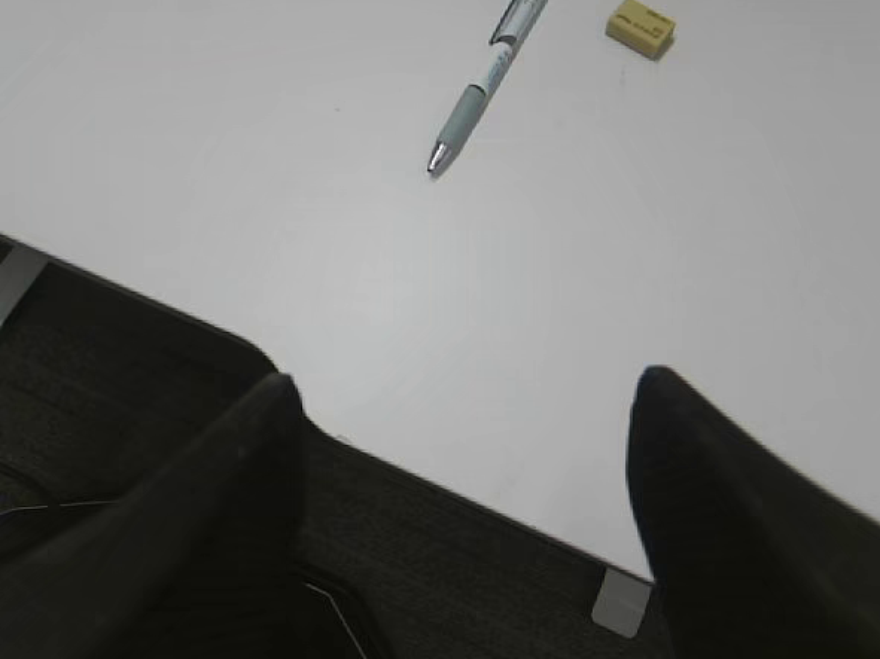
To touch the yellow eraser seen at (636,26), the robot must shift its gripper 9.4cm to the right, 3.2cm up and 31.3cm forward.
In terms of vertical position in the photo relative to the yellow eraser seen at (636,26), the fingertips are further down.
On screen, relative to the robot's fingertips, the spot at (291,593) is lower.
